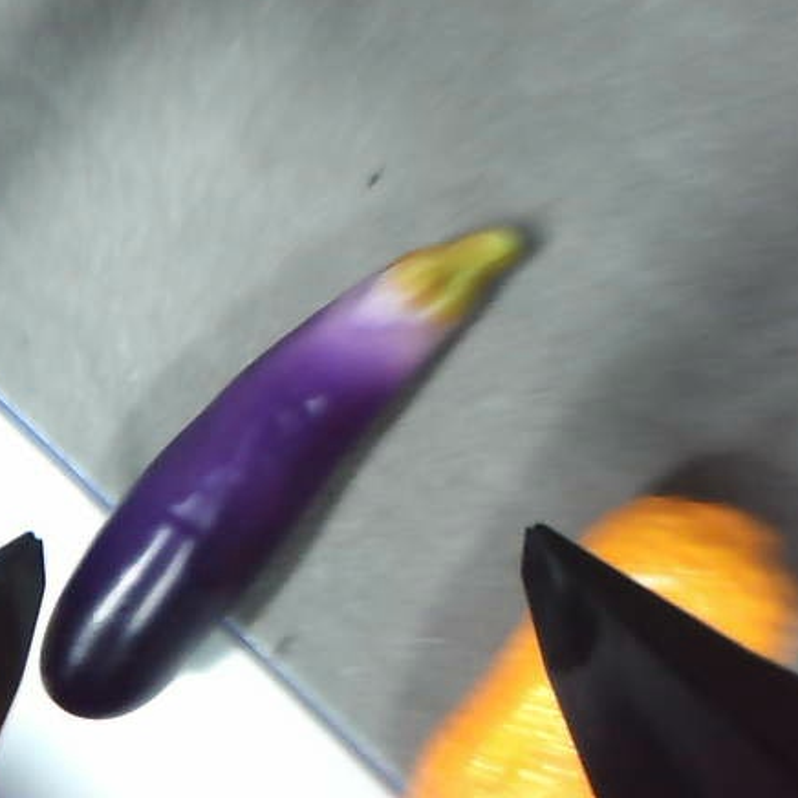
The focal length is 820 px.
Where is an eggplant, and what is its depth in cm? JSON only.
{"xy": [269, 451], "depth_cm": 23.8}
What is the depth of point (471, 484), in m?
0.245
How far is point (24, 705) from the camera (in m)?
0.311
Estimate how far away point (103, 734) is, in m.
0.295
